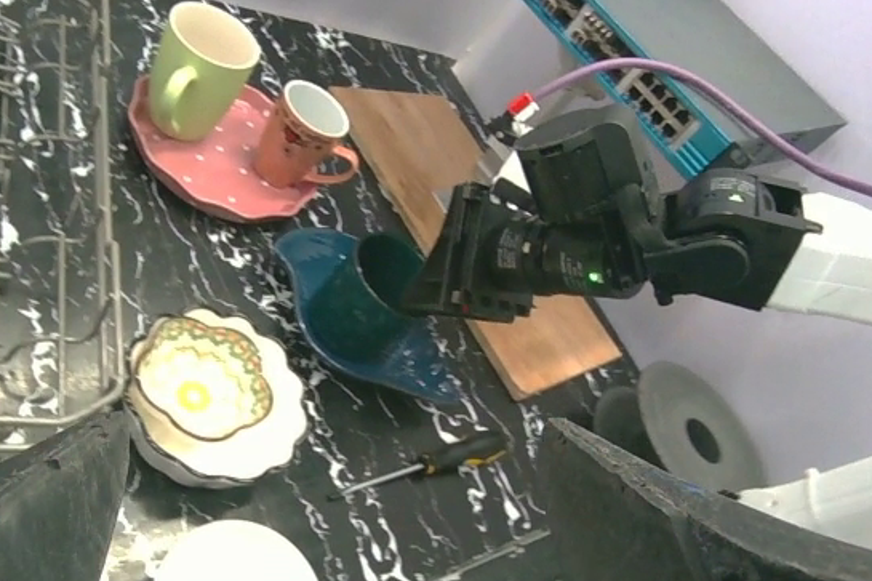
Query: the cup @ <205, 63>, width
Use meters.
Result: 0.076
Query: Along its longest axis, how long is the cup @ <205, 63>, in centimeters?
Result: 11.6
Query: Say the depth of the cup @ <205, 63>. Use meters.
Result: 0.573
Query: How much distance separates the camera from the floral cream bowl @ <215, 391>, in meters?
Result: 0.518
